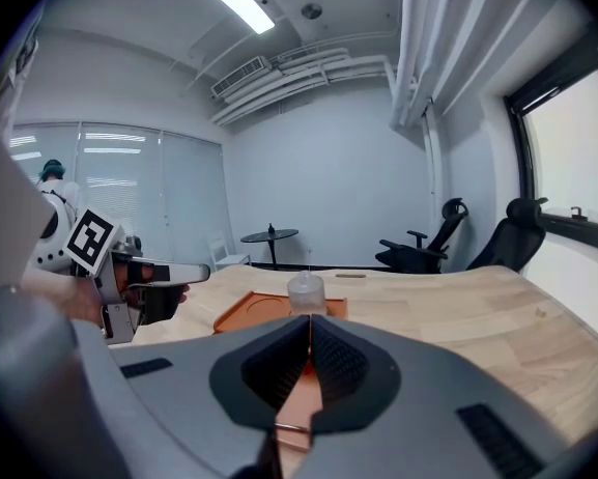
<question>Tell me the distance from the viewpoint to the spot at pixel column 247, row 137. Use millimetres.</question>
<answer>Around 2416 millimetres</answer>
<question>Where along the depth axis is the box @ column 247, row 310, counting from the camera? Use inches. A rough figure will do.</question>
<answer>Around 13 inches</answer>
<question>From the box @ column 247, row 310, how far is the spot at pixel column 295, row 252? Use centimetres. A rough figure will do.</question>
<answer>Around 221 centimetres</answer>
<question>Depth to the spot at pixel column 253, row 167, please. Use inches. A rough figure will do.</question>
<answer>Around 97 inches</answer>
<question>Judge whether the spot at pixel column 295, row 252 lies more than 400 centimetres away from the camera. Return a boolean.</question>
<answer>False</answer>
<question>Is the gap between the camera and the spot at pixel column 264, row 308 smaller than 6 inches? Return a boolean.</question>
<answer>False</answer>
